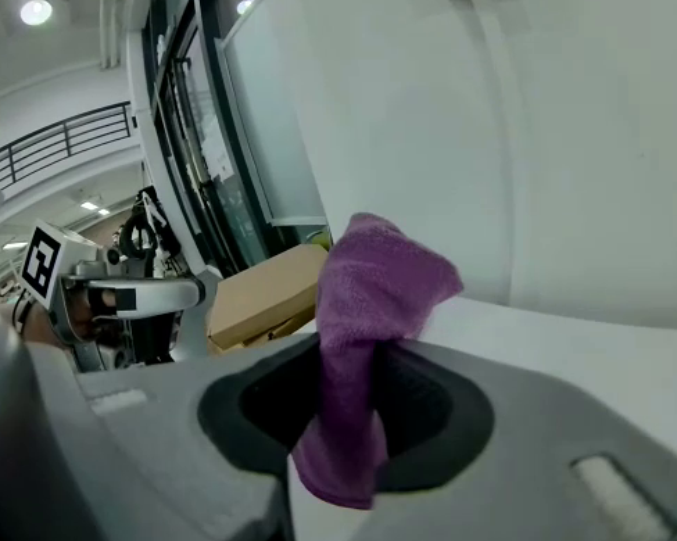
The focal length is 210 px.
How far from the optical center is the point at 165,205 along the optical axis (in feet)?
8.917

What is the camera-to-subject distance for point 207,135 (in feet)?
4.350

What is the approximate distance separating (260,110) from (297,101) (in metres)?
0.827

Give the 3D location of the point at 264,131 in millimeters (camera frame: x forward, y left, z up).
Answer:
(952, 415, 746)

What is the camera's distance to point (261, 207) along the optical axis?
1.258 meters

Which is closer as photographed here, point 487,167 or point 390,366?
point 390,366

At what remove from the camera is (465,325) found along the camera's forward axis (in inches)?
11.09

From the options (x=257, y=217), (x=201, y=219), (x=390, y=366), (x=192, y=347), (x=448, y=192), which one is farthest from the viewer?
(x=201, y=219)

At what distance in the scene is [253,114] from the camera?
3.093ft

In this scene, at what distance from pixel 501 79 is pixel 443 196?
0.615 ft

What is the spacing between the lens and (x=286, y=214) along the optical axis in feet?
3.939

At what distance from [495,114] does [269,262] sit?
54.5cm

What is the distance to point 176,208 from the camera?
2.839m

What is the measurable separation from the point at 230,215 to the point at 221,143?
62.8cm

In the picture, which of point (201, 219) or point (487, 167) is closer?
point (487, 167)

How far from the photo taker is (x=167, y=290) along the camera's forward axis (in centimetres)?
15.7

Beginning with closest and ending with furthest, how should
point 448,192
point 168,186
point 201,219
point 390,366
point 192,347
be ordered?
point 390,366 < point 448,192 < point 192,347 < point 201,219 < point 168,186

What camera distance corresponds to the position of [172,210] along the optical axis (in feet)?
9.202

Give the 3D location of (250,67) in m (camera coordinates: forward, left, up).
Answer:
(0.763, 0.493, 1.070)

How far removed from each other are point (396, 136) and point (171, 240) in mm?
3641

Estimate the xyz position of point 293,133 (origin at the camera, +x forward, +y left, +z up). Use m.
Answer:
(0.836, 0.216, 0.629)

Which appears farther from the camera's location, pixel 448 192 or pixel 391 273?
pixel 448 192

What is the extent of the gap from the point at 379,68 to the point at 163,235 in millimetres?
3594
